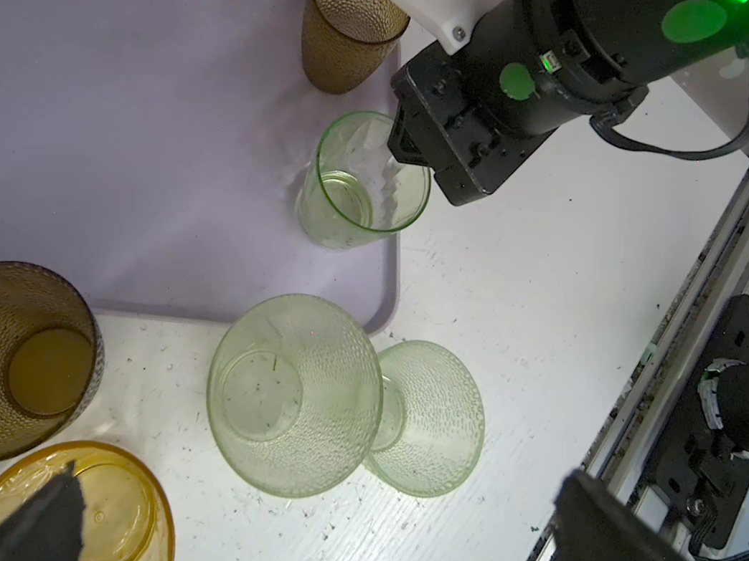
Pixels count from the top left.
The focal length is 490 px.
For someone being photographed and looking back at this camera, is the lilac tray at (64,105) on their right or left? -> right
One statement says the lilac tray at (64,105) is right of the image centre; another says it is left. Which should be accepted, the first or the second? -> the second
